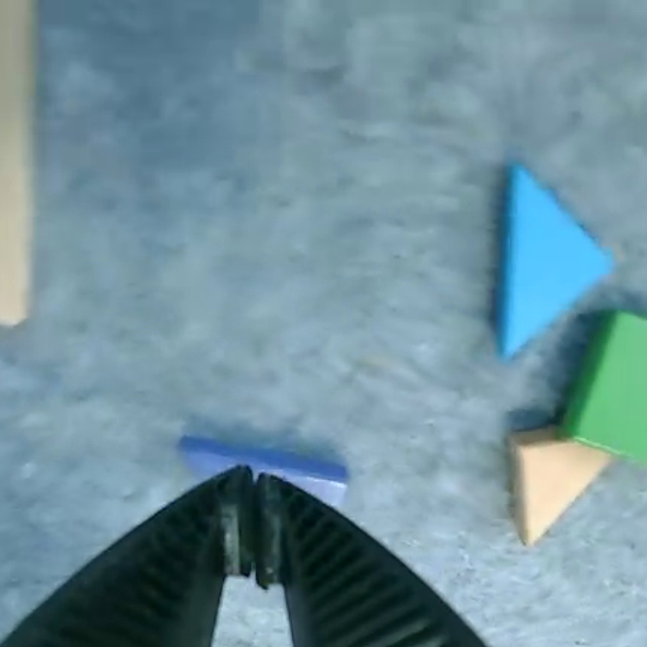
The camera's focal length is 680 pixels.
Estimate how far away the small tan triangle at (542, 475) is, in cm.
19.0
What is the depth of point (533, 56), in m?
0.15
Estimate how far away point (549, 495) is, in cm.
18.5
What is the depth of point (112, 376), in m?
0.18
